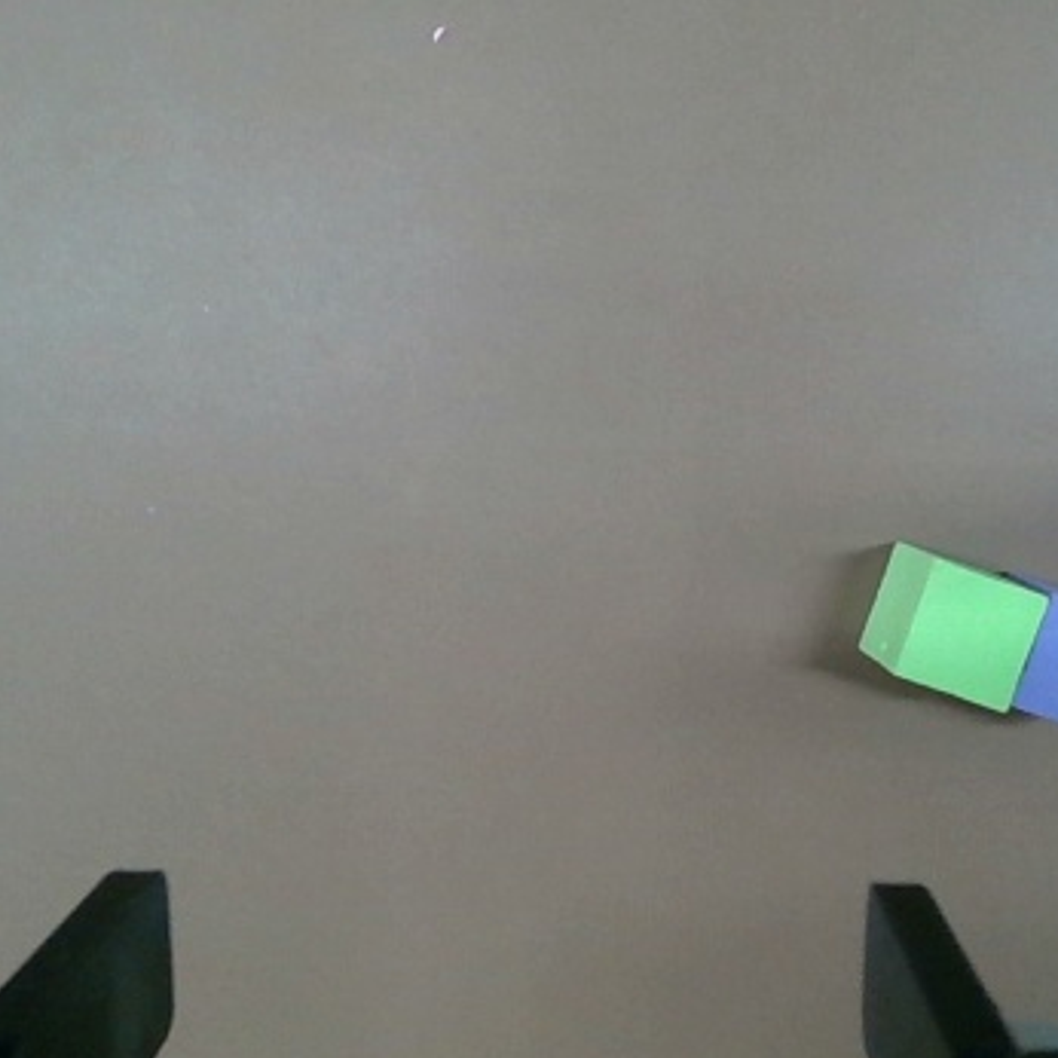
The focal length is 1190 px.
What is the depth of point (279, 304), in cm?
60.2
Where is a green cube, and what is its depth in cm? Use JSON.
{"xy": [955, 628], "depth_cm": 56.6}
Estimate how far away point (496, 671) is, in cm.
62.4
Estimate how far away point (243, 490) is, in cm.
61.0
